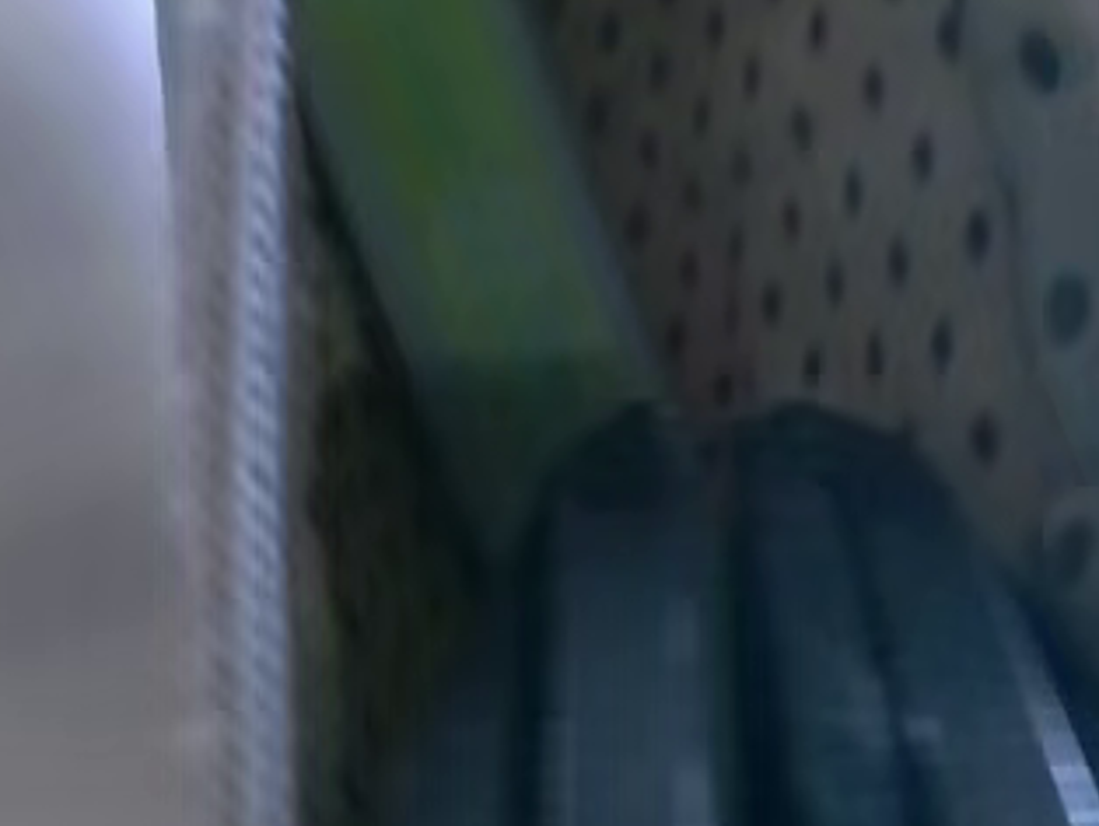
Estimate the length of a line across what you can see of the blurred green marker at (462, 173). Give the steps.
Actual size ≈ 1.9 cm
Edge pixels: (345, 217), (565, 136)
Size in the image = √((565 − 345)² + (217 − 136)²) = 234 px
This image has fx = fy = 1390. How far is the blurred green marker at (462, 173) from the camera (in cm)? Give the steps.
Distance = focal length × actual size ÷ size in the image = 1390 × 1.9 ÷ 234 = 11.3 cm
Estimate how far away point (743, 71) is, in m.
0.114
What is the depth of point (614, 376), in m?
0.111
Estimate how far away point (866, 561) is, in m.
0.070
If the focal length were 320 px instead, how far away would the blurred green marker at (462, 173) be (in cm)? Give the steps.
Distance = focal length × actual size ÷ size in the image = 320 × 1.9 ÷ 234 = 2.6 cm
